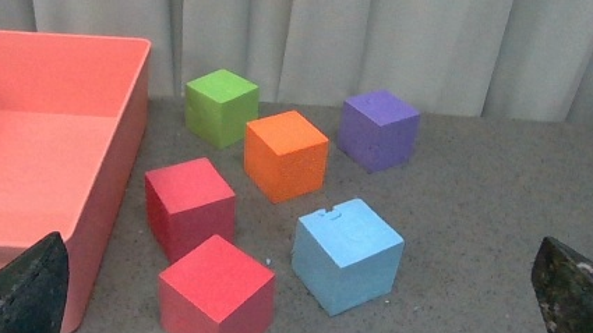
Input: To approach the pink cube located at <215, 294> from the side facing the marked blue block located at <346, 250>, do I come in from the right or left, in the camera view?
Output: Right
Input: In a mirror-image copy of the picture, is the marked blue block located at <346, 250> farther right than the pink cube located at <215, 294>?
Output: No
